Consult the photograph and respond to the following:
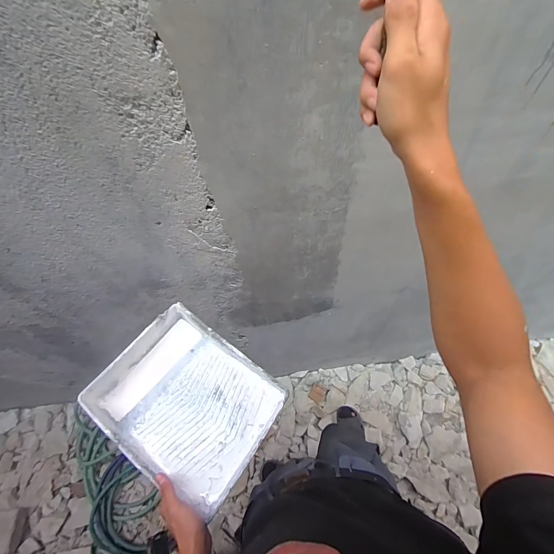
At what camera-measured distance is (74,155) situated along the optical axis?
468 mm

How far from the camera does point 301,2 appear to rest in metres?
0.347

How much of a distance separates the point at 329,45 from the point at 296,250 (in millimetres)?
413

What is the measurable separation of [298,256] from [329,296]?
0.811 ft

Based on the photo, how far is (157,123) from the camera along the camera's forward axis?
0.442m

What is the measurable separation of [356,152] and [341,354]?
1.056 m

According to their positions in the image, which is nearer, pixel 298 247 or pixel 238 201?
pixel 238 201

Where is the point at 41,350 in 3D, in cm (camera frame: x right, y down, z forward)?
(-78.2, 24.3, 106.3)

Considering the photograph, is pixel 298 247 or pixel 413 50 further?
pixel 298 247

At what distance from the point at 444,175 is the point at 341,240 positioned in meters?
0.456

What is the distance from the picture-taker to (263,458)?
1.499 meters

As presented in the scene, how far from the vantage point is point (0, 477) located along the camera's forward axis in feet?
5.104

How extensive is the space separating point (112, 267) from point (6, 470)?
63.29 inches

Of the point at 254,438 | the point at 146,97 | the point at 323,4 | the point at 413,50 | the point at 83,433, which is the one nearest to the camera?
the point at 413,50

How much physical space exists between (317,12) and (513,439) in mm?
471

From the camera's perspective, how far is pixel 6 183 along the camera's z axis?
496mm

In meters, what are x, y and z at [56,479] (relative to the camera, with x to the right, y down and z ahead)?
(-1.033, 0.948, 1.503)

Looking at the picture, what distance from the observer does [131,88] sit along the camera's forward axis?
1.314 ft

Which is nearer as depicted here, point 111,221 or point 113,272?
point 111,221

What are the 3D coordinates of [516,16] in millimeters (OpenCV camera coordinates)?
(288, -313, 385)

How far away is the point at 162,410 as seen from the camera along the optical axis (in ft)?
2.273

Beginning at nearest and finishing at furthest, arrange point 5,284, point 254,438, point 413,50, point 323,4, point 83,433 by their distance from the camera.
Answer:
point 413,50 < point 323,4 < point 254,438 < point 5,284 < point 83,433

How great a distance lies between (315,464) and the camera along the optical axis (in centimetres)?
62.1
